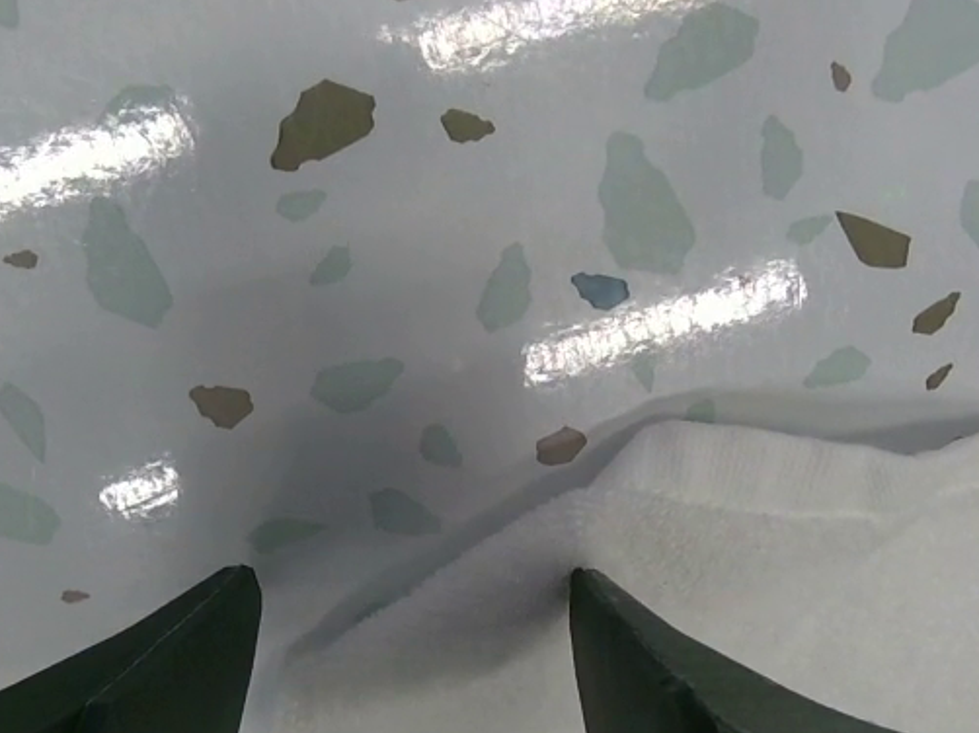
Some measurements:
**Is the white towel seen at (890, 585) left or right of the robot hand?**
right

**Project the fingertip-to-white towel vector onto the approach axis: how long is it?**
14 millimetres

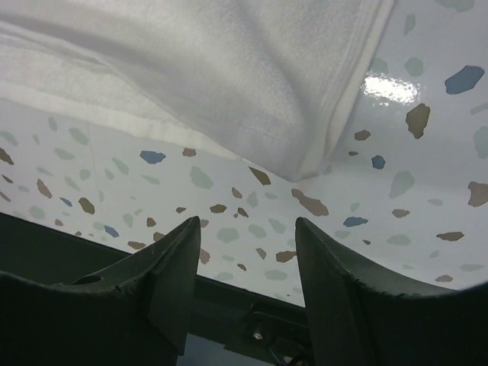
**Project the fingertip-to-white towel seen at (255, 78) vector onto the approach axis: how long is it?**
68 millimetres

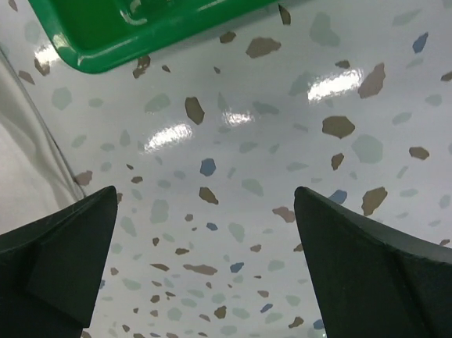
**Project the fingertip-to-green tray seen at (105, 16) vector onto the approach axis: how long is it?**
88 millimetres

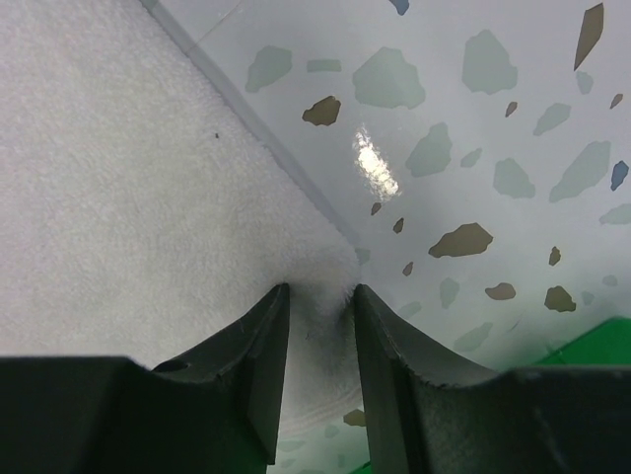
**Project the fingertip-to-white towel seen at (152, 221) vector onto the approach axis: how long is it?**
11 millimetres

